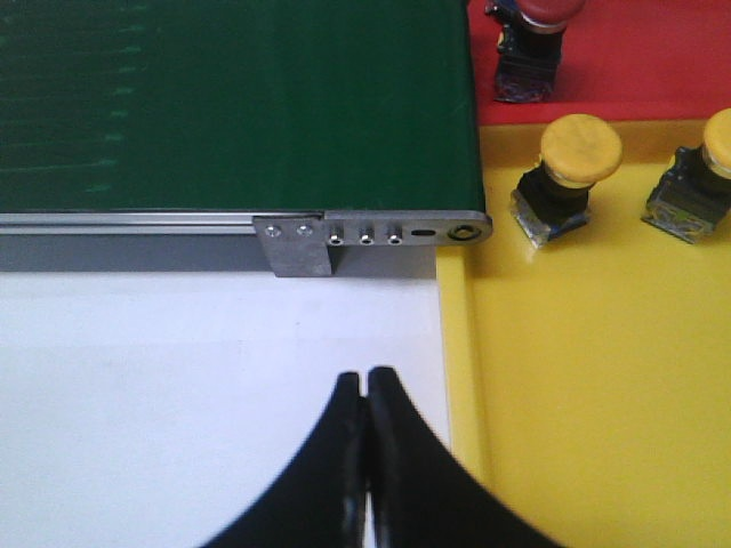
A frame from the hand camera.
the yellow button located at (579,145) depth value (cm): 27
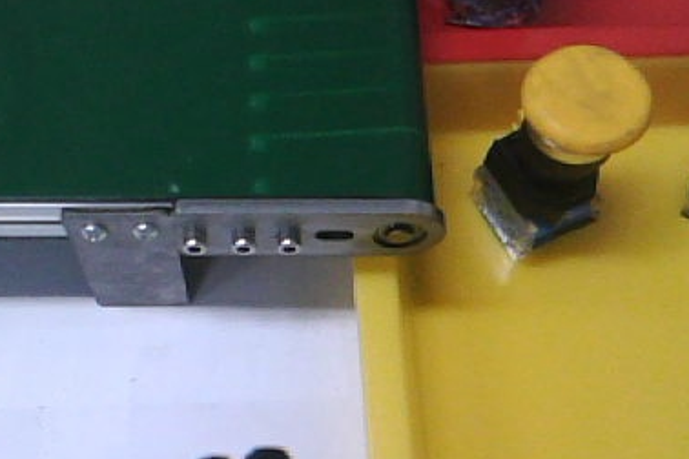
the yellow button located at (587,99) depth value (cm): 26
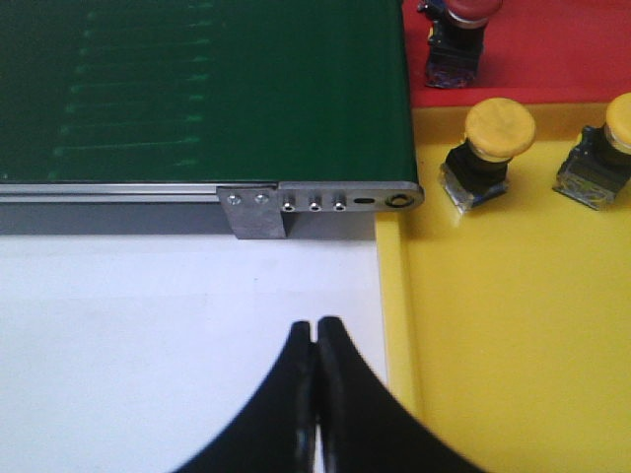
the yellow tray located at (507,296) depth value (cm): 30
